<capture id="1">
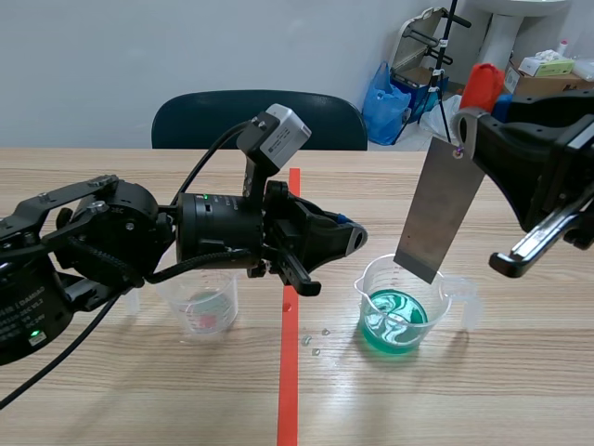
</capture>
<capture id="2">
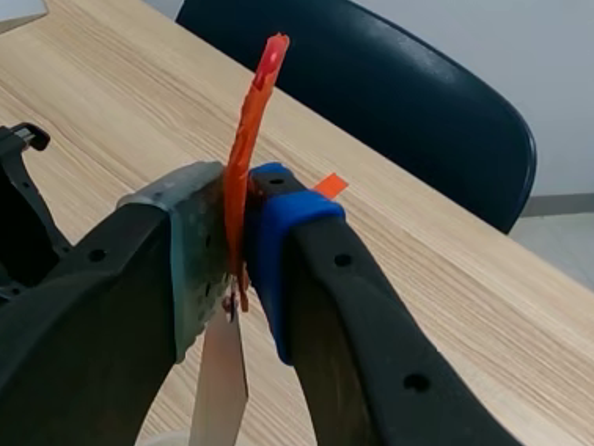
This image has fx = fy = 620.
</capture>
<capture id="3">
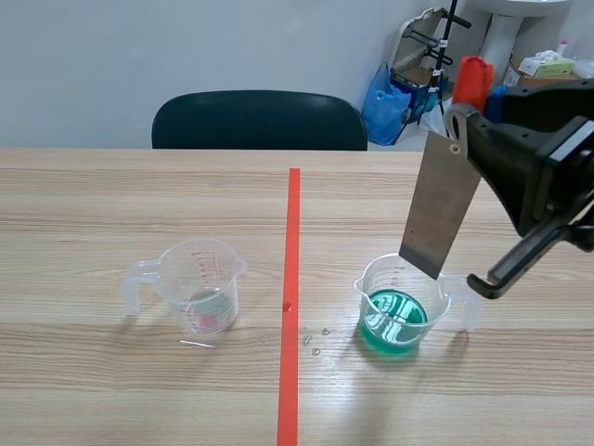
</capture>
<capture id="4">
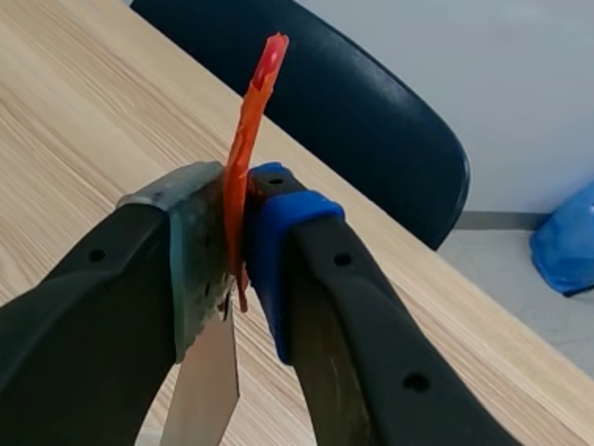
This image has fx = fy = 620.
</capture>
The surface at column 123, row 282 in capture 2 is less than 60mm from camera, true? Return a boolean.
false
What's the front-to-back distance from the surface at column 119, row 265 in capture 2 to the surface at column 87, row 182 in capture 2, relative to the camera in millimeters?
The surface at column 87, row 182 in capture 2 is farther by 407mm.
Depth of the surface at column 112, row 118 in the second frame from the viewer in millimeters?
About 552mm from the camera.
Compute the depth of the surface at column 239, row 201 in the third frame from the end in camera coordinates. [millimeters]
Maybe 118mm.
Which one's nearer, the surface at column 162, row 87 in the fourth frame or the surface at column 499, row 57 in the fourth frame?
That would be the surface at column 162, row 87 in the fourth frame.
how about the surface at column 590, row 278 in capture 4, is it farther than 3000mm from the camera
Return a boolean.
false
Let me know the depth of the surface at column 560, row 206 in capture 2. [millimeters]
Close to 1749mm.
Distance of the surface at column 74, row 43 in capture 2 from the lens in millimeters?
617mm from the camera.
